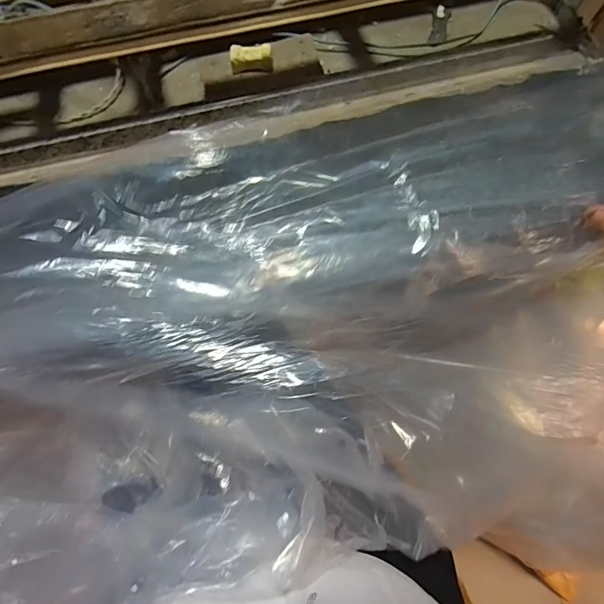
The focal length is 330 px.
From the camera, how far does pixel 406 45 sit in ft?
1.427

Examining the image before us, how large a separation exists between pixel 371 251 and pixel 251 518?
286mm

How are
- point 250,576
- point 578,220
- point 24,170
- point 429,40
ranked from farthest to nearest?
point 429,40 > point 24,170 > point 578,220 > point 250,576

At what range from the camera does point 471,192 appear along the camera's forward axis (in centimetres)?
36.6

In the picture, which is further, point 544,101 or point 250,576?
point 544,101

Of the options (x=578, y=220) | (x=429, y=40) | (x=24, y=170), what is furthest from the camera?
(x=429, y=40)

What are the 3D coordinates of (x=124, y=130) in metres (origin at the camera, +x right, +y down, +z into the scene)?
(-0.203, -0.197, 0.381)

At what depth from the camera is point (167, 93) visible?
43.0cm

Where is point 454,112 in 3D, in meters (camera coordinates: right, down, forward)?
(0.181, -0.224, 0.393)

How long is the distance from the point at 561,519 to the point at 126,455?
0.797 metres

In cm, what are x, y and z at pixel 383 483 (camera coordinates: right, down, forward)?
(9.6, 21.4, 39.2)

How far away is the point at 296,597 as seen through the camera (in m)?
0.276

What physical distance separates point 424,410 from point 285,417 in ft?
0.592

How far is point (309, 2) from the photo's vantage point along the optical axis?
31.8cm

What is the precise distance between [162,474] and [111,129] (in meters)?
0.401

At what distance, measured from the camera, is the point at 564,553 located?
0.664 metres

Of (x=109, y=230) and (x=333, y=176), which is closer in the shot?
(x=109, y=230)

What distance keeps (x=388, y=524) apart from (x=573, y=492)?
50.5 centimetres

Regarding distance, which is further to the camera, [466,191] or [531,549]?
[531,549]

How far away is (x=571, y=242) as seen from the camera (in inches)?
14.29

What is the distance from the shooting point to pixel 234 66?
39.7 centimetres

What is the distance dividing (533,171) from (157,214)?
0.403 meters

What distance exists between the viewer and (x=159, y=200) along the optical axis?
313 mm
